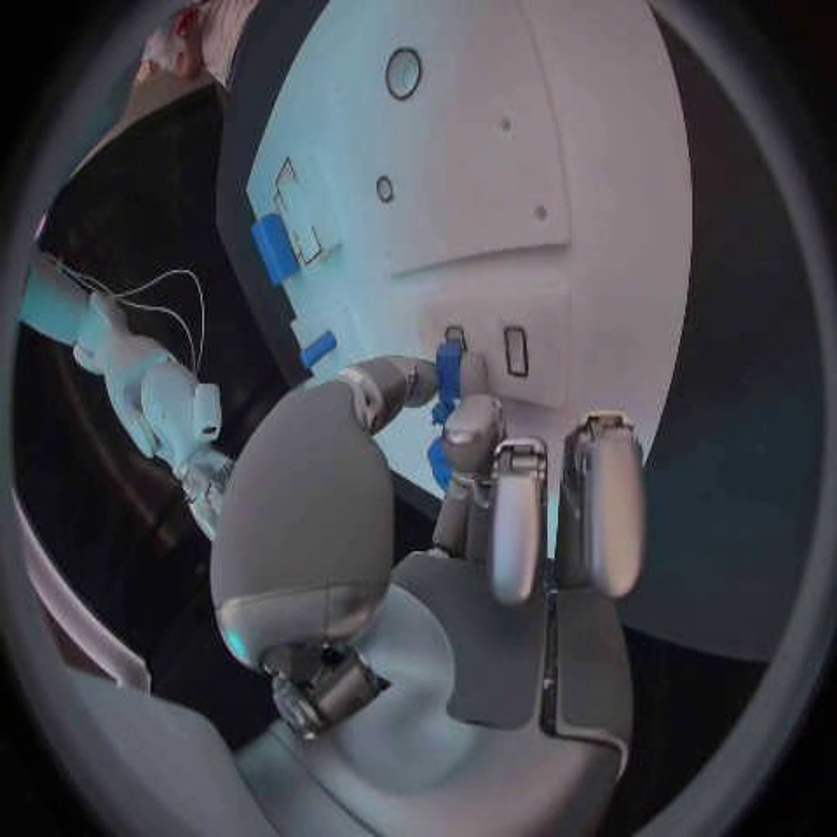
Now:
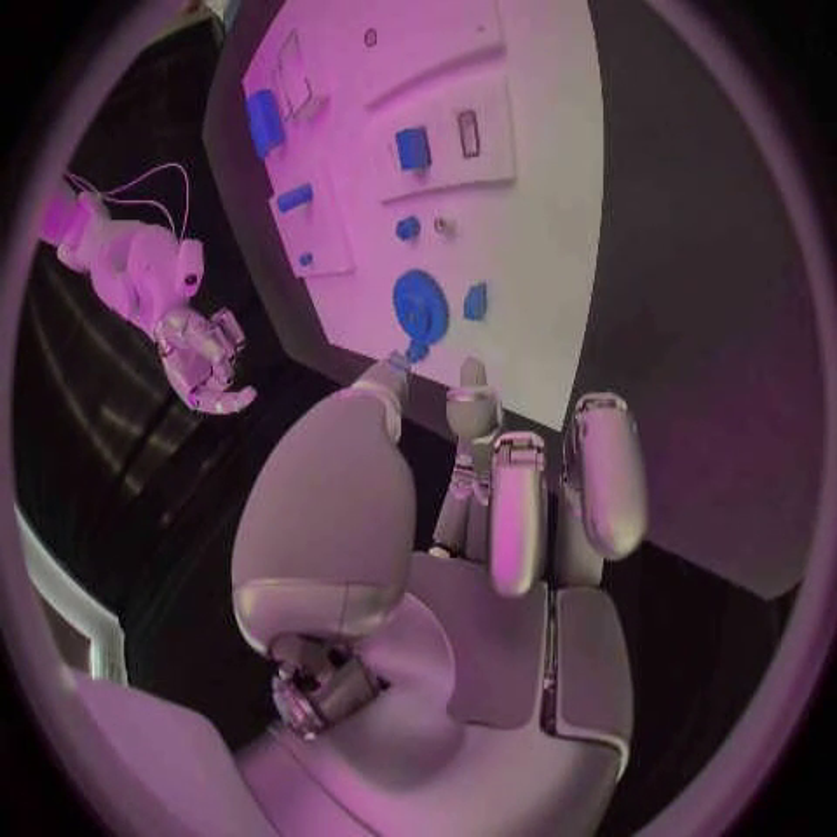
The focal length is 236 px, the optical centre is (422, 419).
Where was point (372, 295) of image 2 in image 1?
[405, 438]
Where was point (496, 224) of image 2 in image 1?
[540, 430]
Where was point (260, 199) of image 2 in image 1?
[280, 311]
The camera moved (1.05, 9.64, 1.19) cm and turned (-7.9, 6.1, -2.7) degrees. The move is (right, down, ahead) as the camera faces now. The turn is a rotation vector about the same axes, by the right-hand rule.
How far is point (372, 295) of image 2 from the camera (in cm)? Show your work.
Same point in image 1: (405, 438)
Lens distortion: too large to triangulate
Depth by eye: about 26.5 cm
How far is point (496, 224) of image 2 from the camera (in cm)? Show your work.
Same point in image 1: (540, 430)
Lens distortion: too large to triangulate
Depth by eye: about 13.7 cm
